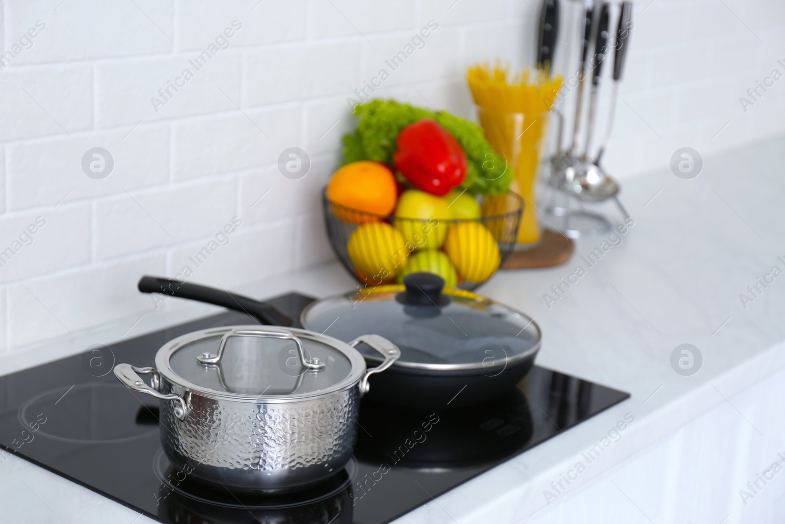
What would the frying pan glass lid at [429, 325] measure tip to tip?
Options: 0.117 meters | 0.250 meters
0.250 meters
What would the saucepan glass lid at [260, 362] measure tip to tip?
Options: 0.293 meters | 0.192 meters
0.192 meters
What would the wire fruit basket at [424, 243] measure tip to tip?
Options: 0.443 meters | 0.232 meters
0.232 meters
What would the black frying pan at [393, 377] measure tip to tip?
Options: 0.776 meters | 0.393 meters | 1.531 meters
0.393 meters
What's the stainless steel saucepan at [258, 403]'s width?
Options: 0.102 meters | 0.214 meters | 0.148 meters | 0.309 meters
0.148 meters
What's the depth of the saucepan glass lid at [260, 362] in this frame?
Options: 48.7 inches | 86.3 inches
48.7 inches
